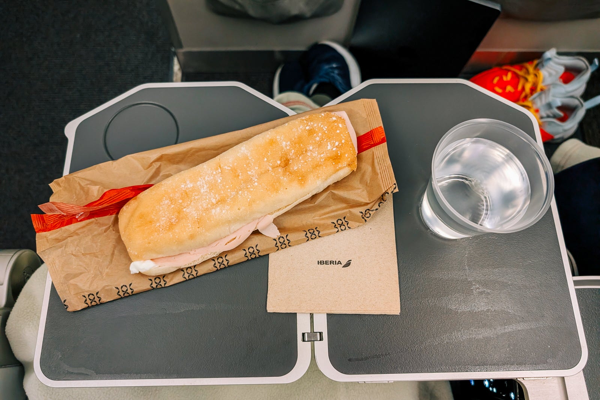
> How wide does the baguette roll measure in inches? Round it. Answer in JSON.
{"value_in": 3}
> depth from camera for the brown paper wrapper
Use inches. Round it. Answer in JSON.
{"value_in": 13}
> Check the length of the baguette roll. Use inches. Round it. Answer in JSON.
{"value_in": 8}
